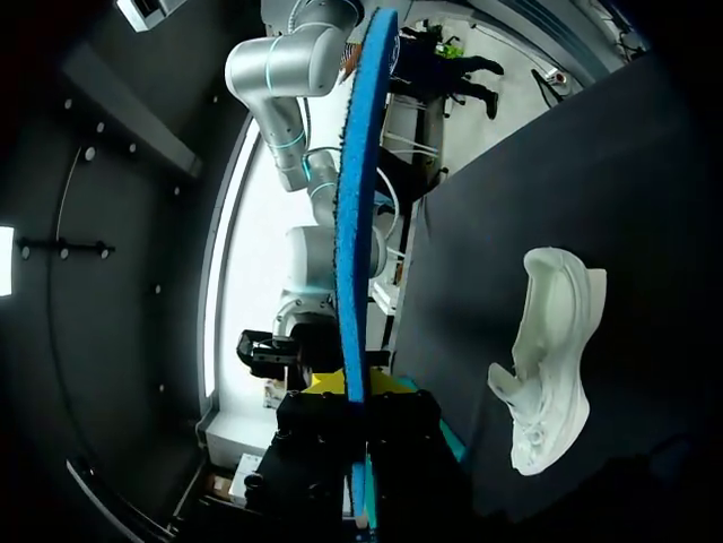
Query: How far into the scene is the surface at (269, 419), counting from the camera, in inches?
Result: ~121.0 inches.
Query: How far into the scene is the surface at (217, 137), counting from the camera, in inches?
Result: ~97.3 inches.
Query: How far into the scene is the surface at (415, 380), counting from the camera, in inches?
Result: ~26.5 inches.
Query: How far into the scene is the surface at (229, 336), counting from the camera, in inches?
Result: ~117.8 inches.
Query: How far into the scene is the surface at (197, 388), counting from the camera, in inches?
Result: ~101.2 inches.
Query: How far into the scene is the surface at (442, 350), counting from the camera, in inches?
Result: ~22.2 inches.
